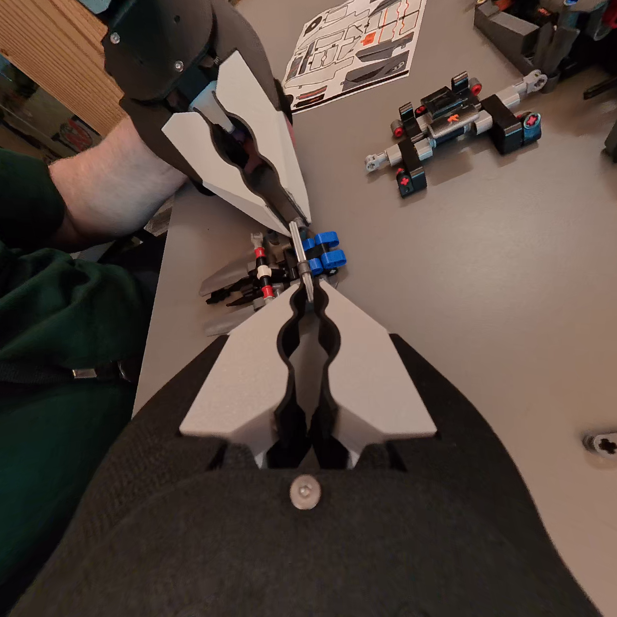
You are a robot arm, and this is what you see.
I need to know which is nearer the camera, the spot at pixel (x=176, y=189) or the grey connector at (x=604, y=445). the grey connector at (x=604, y=445)
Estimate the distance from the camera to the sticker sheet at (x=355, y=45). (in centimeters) 26.1 cm
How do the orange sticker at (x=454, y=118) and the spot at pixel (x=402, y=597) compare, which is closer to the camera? the spot at pixel (x=402, y=597)
